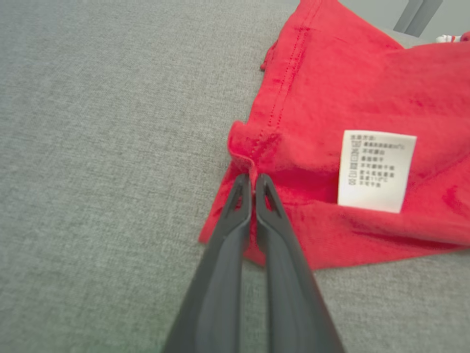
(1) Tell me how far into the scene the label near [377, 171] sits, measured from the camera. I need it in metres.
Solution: 0.098 m
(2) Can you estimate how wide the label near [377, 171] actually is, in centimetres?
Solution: 2.8 cm
